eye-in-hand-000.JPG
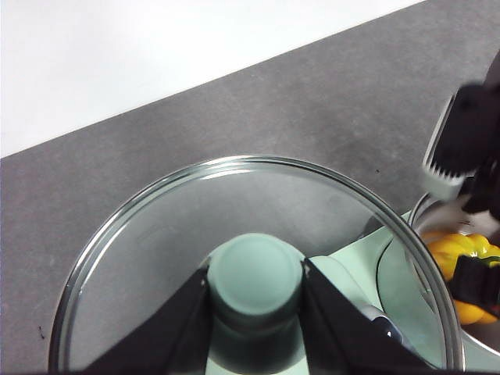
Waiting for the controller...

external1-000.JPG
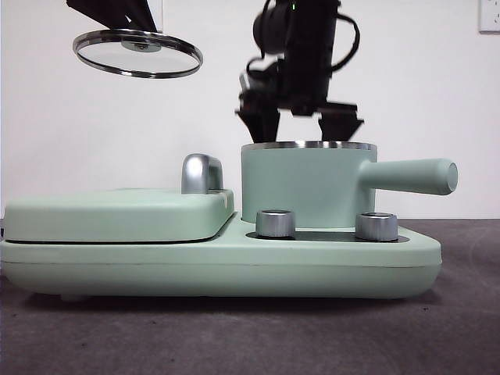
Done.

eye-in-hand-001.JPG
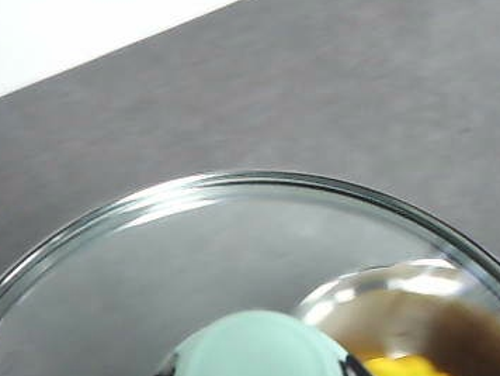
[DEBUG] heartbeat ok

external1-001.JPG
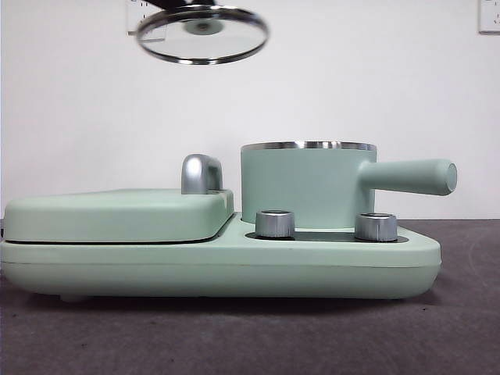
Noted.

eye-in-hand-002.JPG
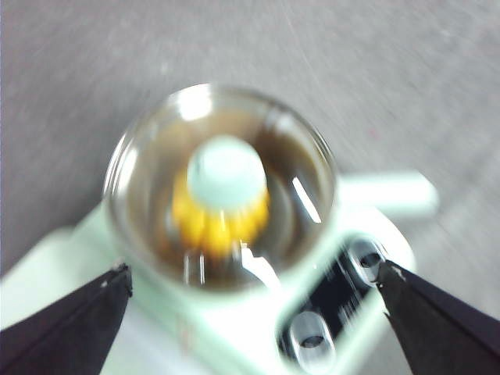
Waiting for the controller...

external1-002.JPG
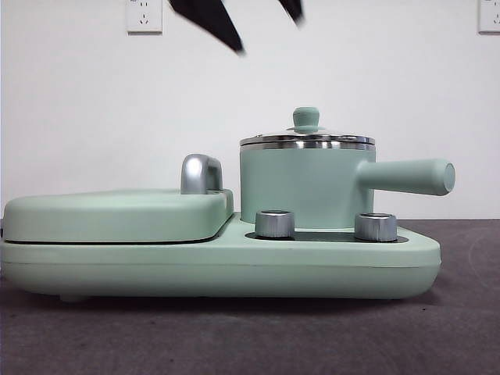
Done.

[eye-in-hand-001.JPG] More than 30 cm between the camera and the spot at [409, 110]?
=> Yep.
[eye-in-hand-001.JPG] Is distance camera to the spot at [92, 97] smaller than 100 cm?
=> Yep.
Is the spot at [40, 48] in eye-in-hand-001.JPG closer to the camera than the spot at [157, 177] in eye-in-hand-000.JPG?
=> Nope.
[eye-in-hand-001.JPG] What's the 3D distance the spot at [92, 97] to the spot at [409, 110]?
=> ~30.5 cm.
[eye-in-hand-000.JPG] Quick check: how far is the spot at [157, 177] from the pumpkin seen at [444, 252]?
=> ~36.4 cm.
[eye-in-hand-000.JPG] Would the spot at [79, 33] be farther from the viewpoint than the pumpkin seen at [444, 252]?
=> Yep.
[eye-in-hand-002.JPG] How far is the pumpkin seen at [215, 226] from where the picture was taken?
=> ~23.7 cm.
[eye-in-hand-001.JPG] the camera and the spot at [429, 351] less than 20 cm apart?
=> Yep.
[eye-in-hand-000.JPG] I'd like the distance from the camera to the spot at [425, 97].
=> ~58.5 cm.
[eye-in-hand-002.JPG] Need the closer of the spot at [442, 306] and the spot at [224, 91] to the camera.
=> The spot at [442, 306].
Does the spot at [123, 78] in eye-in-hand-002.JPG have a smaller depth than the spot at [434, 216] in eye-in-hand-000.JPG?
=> Nope.
